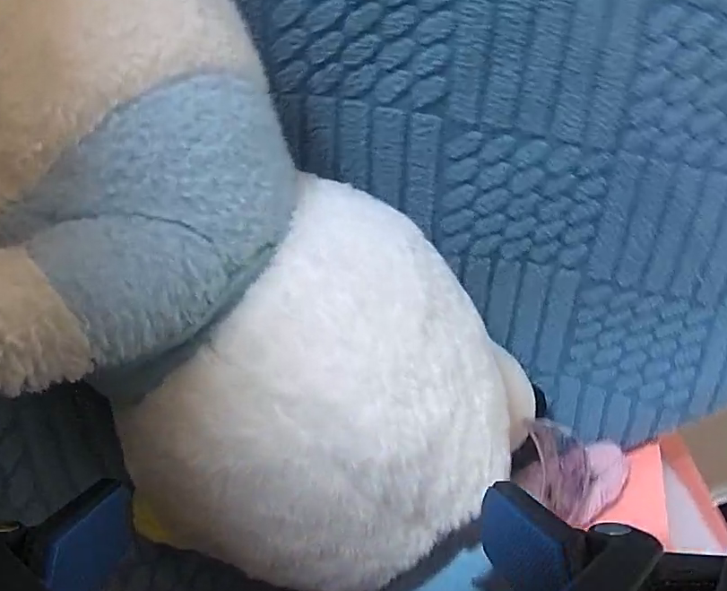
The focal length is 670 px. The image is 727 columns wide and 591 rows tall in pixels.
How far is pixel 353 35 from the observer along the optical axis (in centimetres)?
21.3

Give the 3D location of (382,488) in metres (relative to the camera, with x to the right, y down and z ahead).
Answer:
(0.005, 0.050, 0.170)

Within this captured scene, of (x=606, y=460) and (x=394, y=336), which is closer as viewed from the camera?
(x=394, y=336)

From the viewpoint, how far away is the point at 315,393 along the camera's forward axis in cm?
16.2

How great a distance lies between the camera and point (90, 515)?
110 millimetres

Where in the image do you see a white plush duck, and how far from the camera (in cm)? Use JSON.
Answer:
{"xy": [238, 308], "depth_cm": 16.1}

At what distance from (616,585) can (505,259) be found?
0.193m

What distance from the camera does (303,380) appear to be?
0.162 m

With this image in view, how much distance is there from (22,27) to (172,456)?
0.373 feet

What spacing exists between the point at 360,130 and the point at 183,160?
0.100 metres

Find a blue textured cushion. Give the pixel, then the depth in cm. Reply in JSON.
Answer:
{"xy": [622, 68], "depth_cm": 20.9}

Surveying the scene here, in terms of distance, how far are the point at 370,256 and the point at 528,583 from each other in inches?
3.68

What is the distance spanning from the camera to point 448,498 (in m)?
0.180

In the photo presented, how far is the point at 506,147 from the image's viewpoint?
9.25 inches

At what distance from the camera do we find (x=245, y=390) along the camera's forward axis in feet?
0.524

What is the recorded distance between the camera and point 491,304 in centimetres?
28.1

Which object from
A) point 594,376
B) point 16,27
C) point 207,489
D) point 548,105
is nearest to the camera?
point 16,27

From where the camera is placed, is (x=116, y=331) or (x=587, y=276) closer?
(x=116, y=331)

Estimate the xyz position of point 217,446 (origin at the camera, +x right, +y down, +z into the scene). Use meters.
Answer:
(-0.036, 0.037, 0.161)
